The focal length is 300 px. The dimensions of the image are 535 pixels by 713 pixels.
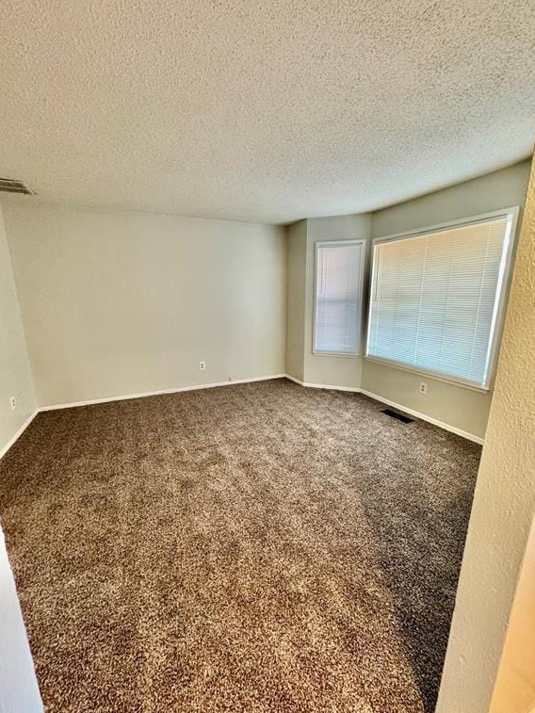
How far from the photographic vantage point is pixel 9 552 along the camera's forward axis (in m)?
1.61

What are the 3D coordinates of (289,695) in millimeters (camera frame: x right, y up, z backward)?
(76, -1166, -1027)

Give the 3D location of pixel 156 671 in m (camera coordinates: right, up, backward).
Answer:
(-0.41, -1.15, -1.09)

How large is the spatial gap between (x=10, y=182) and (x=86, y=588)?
3.17 metres

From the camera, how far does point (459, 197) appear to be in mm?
2746

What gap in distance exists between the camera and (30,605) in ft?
4.37

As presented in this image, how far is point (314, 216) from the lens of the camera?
3.87m

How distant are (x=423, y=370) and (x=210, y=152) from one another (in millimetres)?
2847

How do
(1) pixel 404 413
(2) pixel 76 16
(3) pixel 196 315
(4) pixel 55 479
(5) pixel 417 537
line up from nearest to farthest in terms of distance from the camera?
(2) pixel 76 16 → (5) pixel 417 537 → (4) pixel 55 479 → (1) pixel 404 413 → (3) pixel 196 315

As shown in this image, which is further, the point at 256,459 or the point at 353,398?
the point at 353,398

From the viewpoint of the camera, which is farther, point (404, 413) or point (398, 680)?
point (404, 413)

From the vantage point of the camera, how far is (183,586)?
1.42 metres

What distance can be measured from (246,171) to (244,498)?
2.51 m

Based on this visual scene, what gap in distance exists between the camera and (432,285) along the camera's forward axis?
305 centimetres

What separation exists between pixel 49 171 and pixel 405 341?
372cm

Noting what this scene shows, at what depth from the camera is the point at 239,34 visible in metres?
1.15

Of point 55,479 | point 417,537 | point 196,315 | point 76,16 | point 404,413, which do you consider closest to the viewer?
point 76,16

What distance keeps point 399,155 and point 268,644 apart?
294cm

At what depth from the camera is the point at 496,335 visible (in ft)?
8.30

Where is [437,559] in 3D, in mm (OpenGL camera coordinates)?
(892, -1066, -1566)

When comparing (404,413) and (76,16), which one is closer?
(76,16)

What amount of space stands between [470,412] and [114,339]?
13.2ft

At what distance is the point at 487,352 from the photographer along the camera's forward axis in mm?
2623
